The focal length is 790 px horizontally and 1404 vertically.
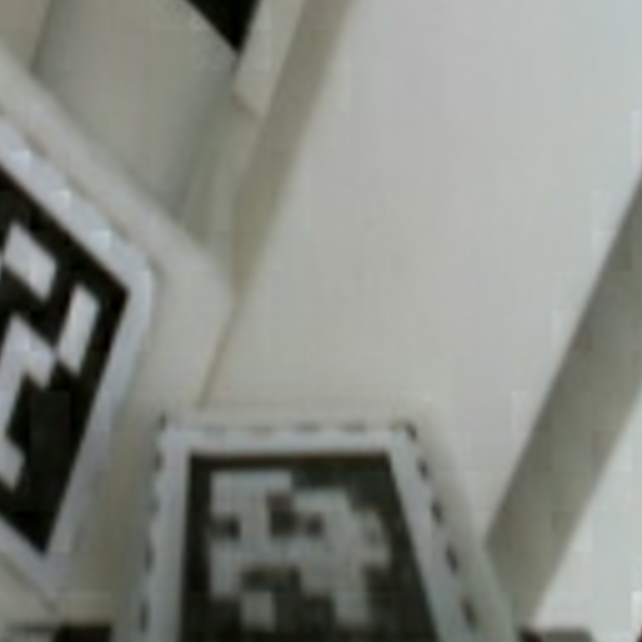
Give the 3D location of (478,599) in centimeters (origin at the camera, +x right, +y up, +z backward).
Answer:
(1.3, -1.3, -6.6)

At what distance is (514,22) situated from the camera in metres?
0.080

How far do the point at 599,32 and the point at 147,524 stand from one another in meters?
0.051

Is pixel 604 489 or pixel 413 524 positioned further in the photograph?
pixel 604 489

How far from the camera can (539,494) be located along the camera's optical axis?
188 millimetres

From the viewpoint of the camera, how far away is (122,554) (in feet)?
0.288

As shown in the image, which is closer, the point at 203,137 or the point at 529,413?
the point at 529,413

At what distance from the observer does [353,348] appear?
84mm

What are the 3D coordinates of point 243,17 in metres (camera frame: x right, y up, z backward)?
(-0.018, 0.039, -0.180)

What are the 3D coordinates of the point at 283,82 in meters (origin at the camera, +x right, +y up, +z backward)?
(-0.004, 0.016, -0.091)

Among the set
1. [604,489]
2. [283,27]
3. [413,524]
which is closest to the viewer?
[413,524]

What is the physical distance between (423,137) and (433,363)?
14 millimetres

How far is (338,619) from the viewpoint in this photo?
0.063m

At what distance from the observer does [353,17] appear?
7.9 cm

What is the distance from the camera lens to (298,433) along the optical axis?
3.23 inches

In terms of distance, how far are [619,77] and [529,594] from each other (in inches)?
4.35

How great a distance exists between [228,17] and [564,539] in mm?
97

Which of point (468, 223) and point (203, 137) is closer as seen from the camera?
point (468, 223)

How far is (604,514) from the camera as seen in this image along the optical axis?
0.174 meters

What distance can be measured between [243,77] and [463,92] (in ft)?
0.260

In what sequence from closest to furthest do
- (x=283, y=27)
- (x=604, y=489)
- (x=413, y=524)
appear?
(x=413, y=524)
(x=283, y=27)
(x=604, y=489)

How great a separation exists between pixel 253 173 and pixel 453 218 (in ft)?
0.076

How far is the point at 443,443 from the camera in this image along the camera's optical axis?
0.085 meters
